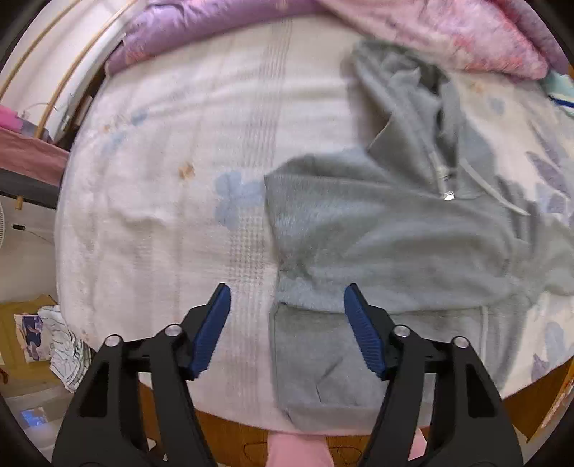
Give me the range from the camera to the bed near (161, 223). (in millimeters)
around 391 mm
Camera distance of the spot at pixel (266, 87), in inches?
around 14.8 in
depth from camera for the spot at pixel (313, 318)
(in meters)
around 0.321 m
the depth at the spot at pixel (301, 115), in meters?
around 0.360 m
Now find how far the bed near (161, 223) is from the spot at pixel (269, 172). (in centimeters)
around 23.4 cm
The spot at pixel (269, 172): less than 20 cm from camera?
no
